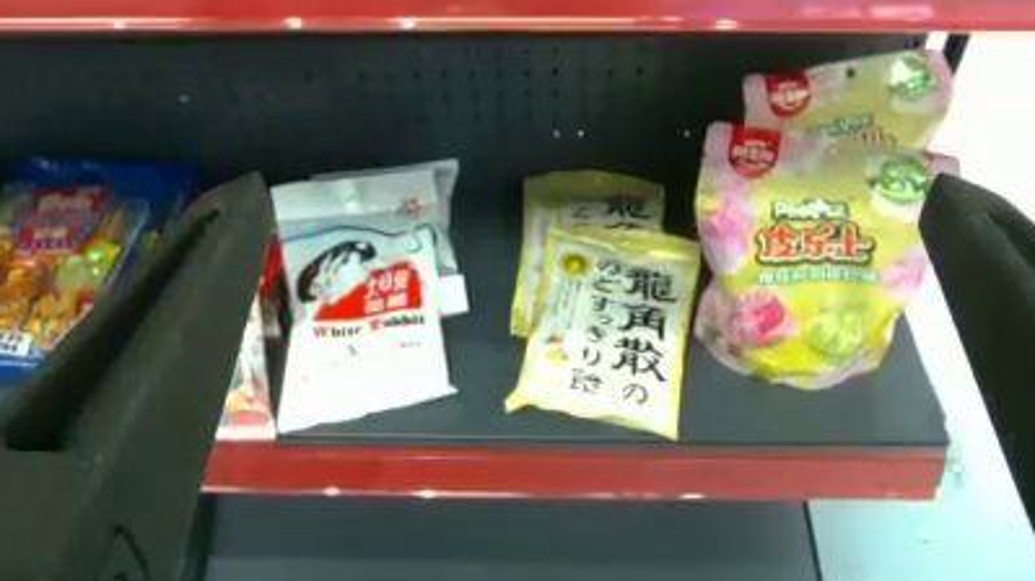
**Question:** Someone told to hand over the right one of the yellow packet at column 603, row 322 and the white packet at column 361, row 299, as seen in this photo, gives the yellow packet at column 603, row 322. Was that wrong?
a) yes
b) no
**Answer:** b

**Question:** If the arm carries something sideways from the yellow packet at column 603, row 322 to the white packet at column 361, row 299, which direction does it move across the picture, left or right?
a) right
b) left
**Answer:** b

